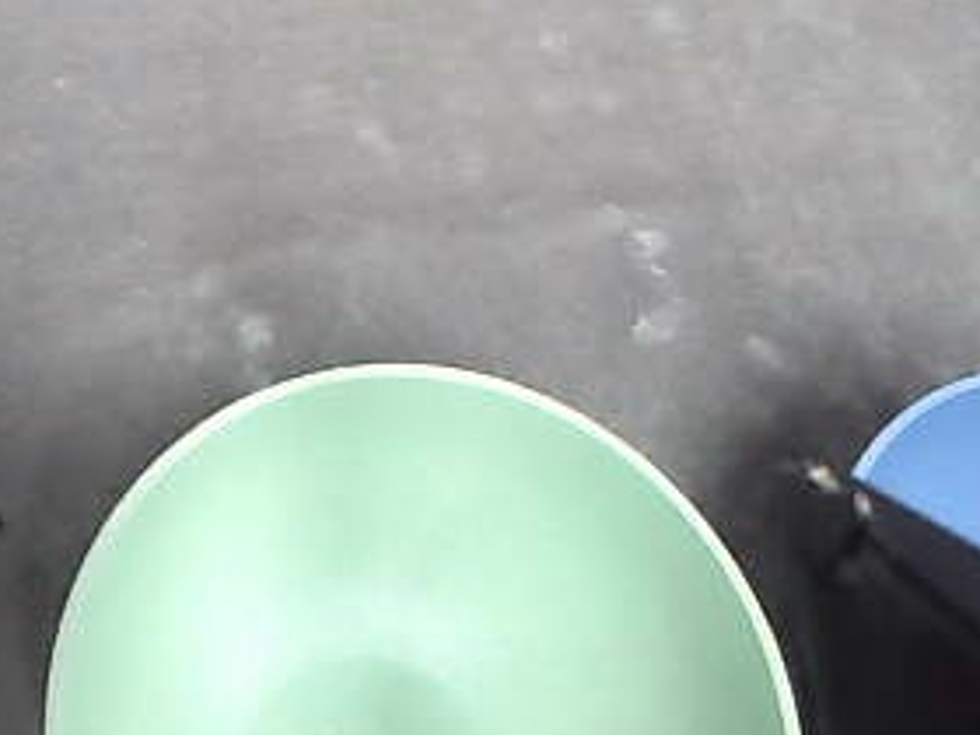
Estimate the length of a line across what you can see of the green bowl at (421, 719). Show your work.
Actual size ≈ 14.6 cm
Edge pixels: (50, 696), (789, 696)
Size in the image = 789 − 50 = 739 px
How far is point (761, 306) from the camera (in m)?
0.471
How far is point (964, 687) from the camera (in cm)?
10.1
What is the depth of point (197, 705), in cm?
35.6
